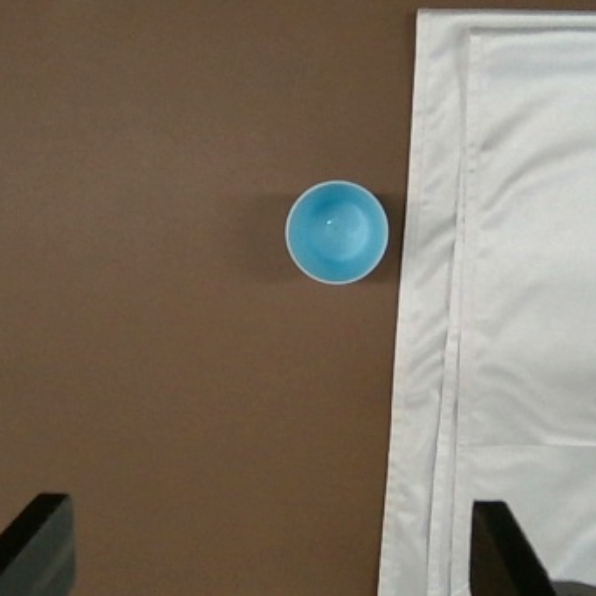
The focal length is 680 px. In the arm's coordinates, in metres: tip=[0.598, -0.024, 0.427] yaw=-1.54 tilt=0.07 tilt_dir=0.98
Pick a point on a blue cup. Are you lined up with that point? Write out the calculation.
Blue cup: pixel (336, 231)
Where the gripper would land: (334, 323)
Gap right in the image ≈ 0.002 m
Gap up in the image ≈ 0.080 m
Image right, in the arm's axes = (cos(yaw), sin(yaw)) = (cos(-1.54), sin(-1.54)) = (0.031, -1.000)
Image up, in the arm's axes = (-sin(yaw), cos(yaw)) = (1.000, 0.031)
Move = gap right × image right + gap up × image up = 0.002 × (0.031, -1.000) + 0.080 × (1.000, 0.031) = (0.080, 0.000) m
New position = tip + move = (0.598, -0.024) + (0.080, 0.000) = (0.678, -0.024) m
Distance to move = √(0.080² + 0.000²) = 0.080 m
Lined up (within 0.02 m)? 0.080 ≥ 0.02, so no
